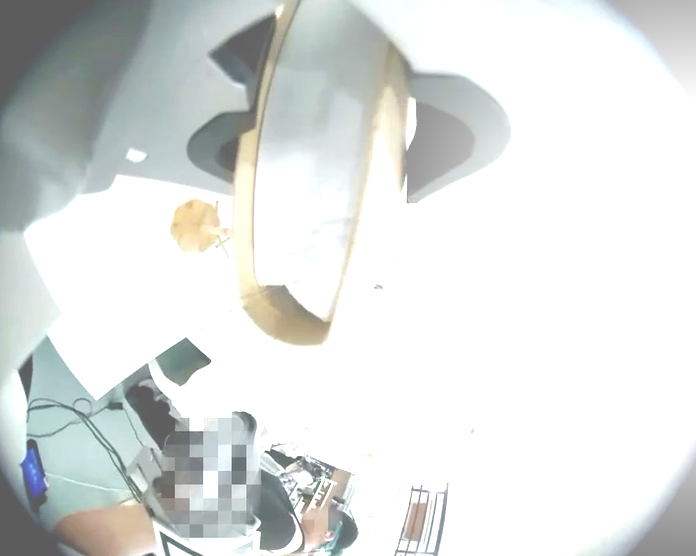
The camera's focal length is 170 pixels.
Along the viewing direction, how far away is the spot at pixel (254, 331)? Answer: It's 48.9 centimetres away.
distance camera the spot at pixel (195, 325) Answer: 43.6 centimetres or so.
